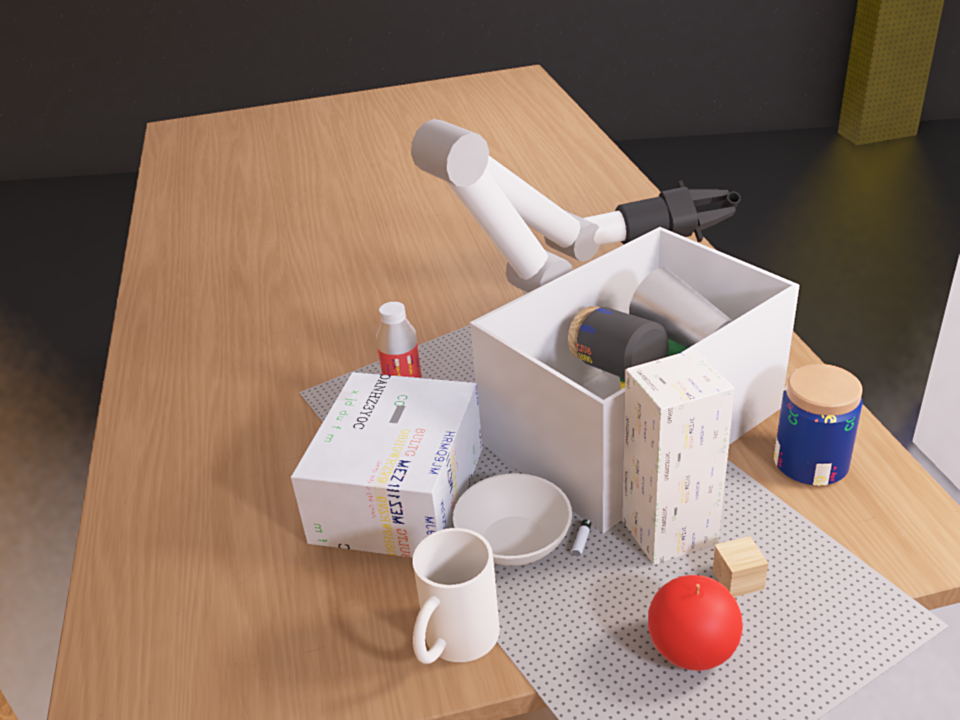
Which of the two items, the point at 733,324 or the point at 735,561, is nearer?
the point at 735,561

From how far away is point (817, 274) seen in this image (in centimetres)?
292.1

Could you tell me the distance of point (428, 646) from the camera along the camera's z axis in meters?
0.871

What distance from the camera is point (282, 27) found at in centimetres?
364.6

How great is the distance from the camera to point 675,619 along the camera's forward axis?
79.5 centimetres

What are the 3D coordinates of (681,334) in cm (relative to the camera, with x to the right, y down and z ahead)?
(22.0, -2.8, 102.4)

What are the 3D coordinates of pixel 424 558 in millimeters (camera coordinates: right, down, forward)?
(-50, 180, 850)

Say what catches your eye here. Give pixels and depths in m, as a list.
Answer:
- block (740,566): 0.876 m
- cup (676,308): 1.024 m

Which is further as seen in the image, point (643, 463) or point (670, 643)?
point (643, 463)

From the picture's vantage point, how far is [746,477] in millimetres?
1025

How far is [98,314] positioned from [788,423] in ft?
8.507

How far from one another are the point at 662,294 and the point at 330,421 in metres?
0.389

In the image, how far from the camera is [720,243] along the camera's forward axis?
3.126 m

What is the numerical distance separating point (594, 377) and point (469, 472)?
237 millimetres

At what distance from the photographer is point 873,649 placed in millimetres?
834

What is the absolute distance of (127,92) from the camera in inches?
149.64

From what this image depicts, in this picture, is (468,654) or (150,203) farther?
(150,203)

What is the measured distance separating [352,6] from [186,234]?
7.497 ft
